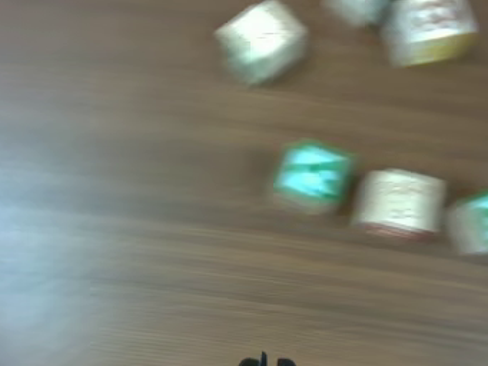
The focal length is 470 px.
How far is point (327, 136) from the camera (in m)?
0.296
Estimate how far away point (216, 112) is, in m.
0.298
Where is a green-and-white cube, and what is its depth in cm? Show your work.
Position in the image: (262, 37)
Opposite edges: (242, 12), (283, 70)
Size in the image = √((283 − 242)² + (70 − 12)²) = 71 px
True size ≈ 4.4 cm
Depth = focal length × true size ÷ size in the image = 470 × 4.4 ÷ 71 = 29.1 cm
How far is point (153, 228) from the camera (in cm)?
28.1
